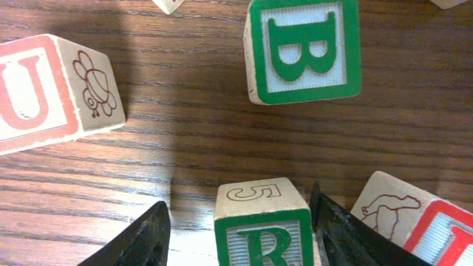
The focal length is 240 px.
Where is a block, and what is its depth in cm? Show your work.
Location: (61, 106)
Edges: (41, 34), (63, 141)
Size in the image = √((63 - 41)² + (141 - 34)²) = 109 px
Real size ≈ 3.0 cm
Distance = focal length · real size / size in the image = 240 · 3.0 / 109 = 6.6 cm
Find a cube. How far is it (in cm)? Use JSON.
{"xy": [301, 39], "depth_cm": 6.7}
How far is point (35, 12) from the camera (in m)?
0.094
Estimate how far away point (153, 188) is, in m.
0.102
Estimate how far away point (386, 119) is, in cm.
10.0
